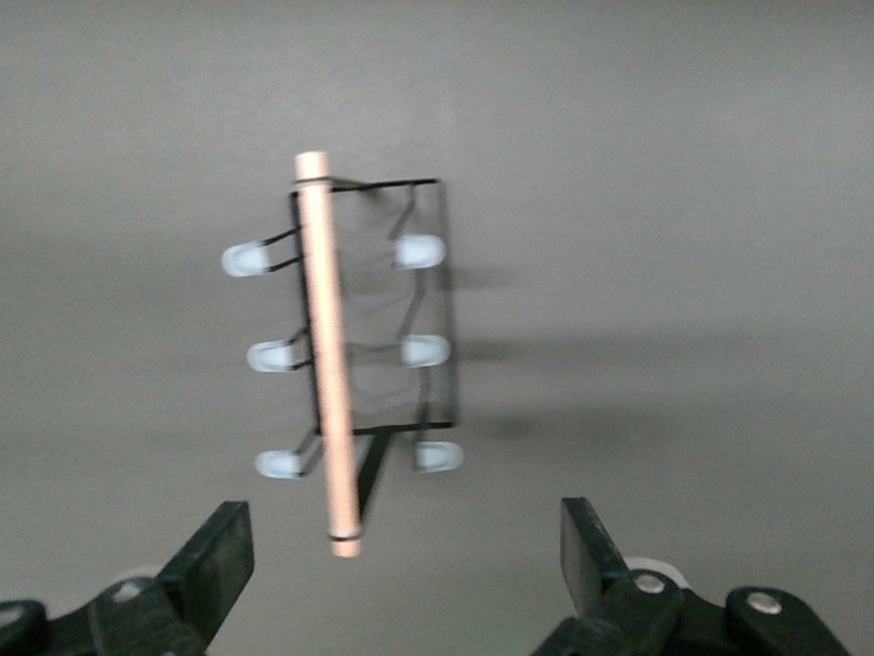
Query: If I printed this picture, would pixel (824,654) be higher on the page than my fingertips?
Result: No.
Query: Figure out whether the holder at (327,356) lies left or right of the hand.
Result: In the photo, the holder at (327,356) is found to the left of the gripper.
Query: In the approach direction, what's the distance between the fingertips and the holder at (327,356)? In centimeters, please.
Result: For the fingertips to be even with the holder at (327,356), the arm must advance 15.2 cm.
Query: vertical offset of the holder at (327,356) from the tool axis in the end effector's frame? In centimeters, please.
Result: The TCP, moving up or down in the gripper's frame to center on the holder at (327,356), needs to go 3.6 cm up.
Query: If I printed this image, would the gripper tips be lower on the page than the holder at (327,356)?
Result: Yes.
